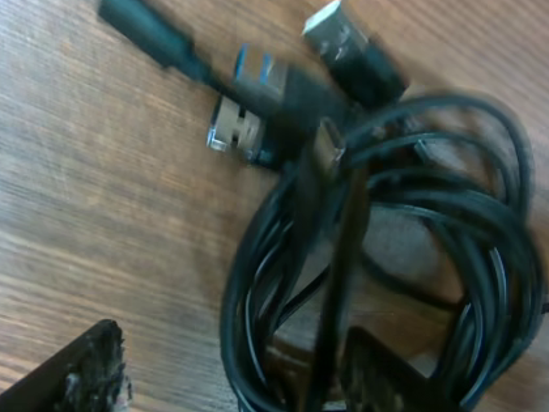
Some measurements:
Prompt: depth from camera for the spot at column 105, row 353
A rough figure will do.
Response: Around 8 cm

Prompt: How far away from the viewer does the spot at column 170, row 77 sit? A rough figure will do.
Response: Around 11 cm

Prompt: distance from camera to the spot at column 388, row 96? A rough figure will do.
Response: Around 11 cm

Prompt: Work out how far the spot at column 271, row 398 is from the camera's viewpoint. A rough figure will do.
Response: Around 13 cm

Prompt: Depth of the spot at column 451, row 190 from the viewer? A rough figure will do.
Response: Around 13 cm

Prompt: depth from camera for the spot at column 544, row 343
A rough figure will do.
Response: Around 18 cm

